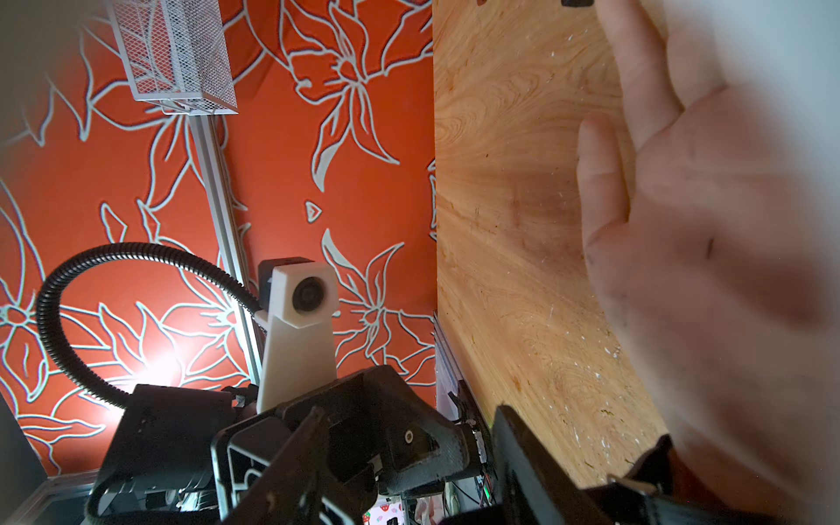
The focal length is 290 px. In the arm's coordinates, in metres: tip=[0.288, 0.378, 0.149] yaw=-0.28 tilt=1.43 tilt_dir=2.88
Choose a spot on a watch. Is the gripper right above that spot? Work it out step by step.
Watch: pixel (659, 495)
Where the gripper would land: (761, 376)
Error right in the picture: about 0.027 m, ignoring height (the point only appears left of the landing spot because of the viewpoint)
Error up in the picture: about -0.001 m
Picture right, in the arm's axes = (cos(yaw), sin(yaw)) = (cos(-0.28), sin(-0.28)) = (0.961, -0.276)
Picture up, in the arm's axes = (-sin(yaw), cos(yaw)) = (0.276, 0.961)
Move = error right * picture right + error up * picture up = 0.027 * (0.961, -0.276) + (-0.001) * (0.276, 0.961) = (0.026, -0.008) m
Goal = tip + move = (0.288, 0.378) + (0.026, -0.008) = (0.314, 0.370) m
Length of the move = sqrt(0.026^2 + (-0.008)^2) = 0.027 m
Lined up (within 0.02 m)? 0.027 >= 0.02, so no
